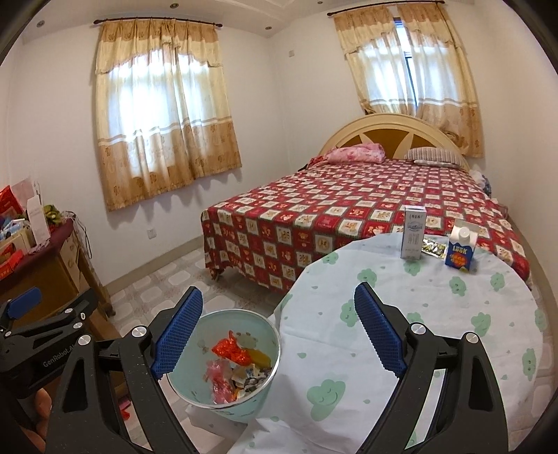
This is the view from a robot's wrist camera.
<question>Find the distance between the point at column 431, row 150 and the camera.
(A) 280 cm
(B) 823 cm
(C) 163 cm
(D) 480 cm</question>
<answer>C</answer>
<question>Looking at this photo, what's the depth of the point at column 289, row 107?
(A) 472 cm
(B) 95 cm
(C) 277 cm
(D) 163 cm</question>
<answer>C</answer>
<question>Say the depth of the point at column 207, row 200.
(A) 224 cm
(B) 426 cm
(C) 118 cm</question>
<answer>A</answer>
<question>Which is closer: the point at column 386, row 133, the point at column 208, row 236?
(A) the point at column 386, row 133
(B) the point at column 208, row 236</question>
<answer>B</answer>
<question>does the point at column 348, row 86 sit further than 140 cm away from the lens
(A) Yes
(B) No</question>
<answer>A</answer>
<question>For this image, determine the depth of the point at column 144, row 90.
(A) 97 cm
(B) 199 cm
(C) 139 cm</question>
<answer>C</answer>
